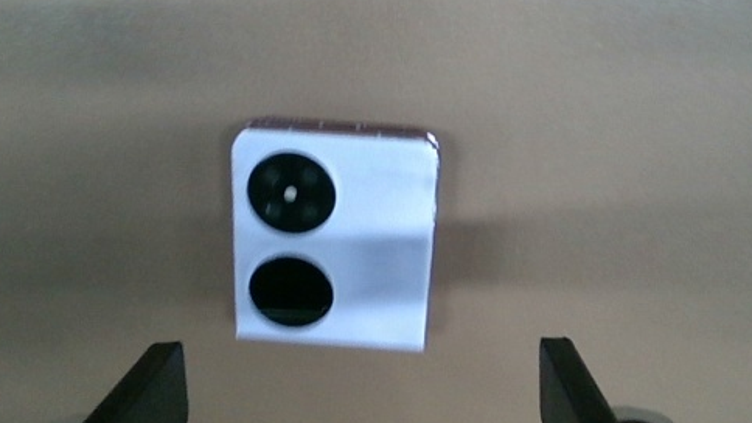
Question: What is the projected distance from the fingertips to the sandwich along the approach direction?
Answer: Not in frame

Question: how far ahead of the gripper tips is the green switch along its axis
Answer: No green switch visible

Question: from the fingertips, is the pale lavender phone at (369, 224) under 0.03 m away
Answer yes or no.
Answer: No

